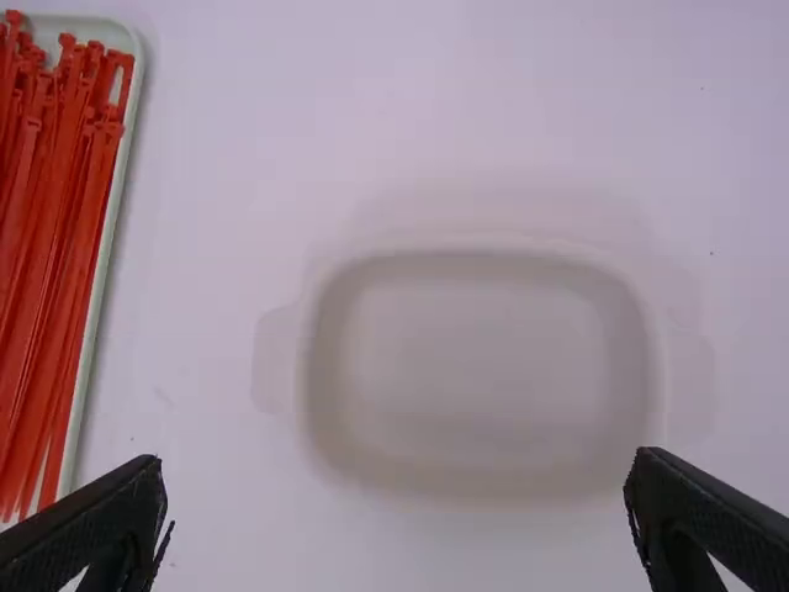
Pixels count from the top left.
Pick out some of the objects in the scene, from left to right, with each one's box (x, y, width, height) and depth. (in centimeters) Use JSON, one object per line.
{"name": "white tray", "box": [26, 14, 119, 486], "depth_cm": 34.3}
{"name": "red zip tie", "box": [57, 32, 19, 37], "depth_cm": 33.8}
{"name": "red zip tie", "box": [117, 54, 17, 63], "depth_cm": 33.2}
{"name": "white plastic container", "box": [253, 180, 460, 327], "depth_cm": 29.2}

